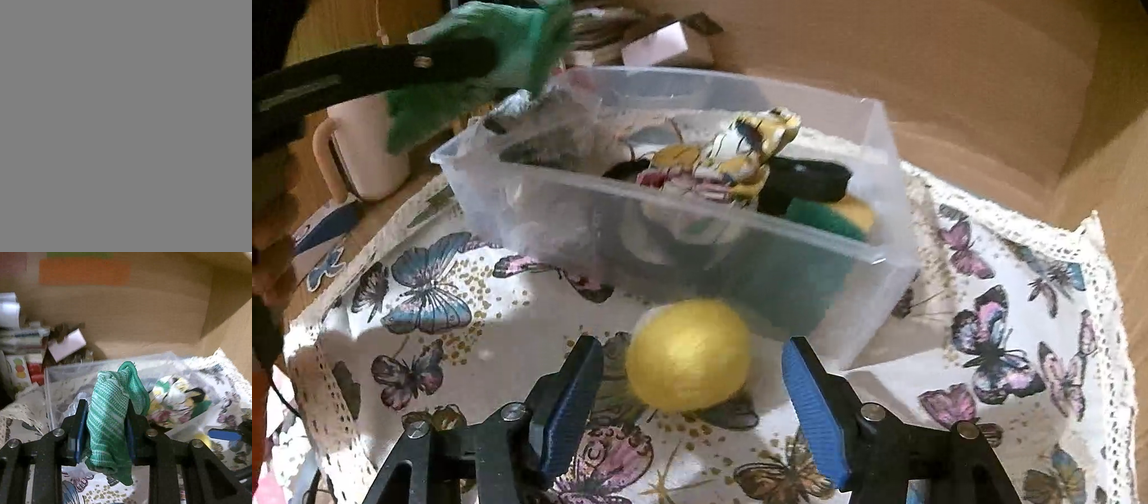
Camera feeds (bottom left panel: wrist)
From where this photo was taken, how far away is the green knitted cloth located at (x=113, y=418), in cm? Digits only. 9.0
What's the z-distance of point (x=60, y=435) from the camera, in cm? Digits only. 7.3
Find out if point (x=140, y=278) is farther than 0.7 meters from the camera no
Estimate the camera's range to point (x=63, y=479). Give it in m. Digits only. 0.152
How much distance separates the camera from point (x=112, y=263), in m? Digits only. 0.269
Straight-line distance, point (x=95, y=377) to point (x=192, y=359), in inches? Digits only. 12.6
